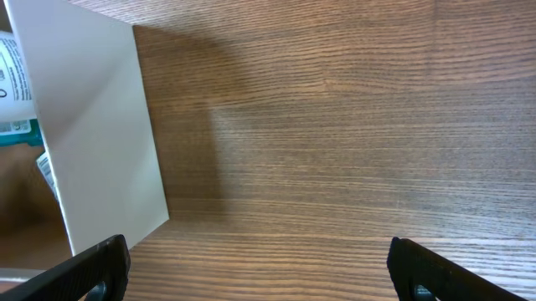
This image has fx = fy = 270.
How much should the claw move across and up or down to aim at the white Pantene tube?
14.9 cm to the left, then 2.6 cm up
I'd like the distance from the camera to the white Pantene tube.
approx. 16.1 cm
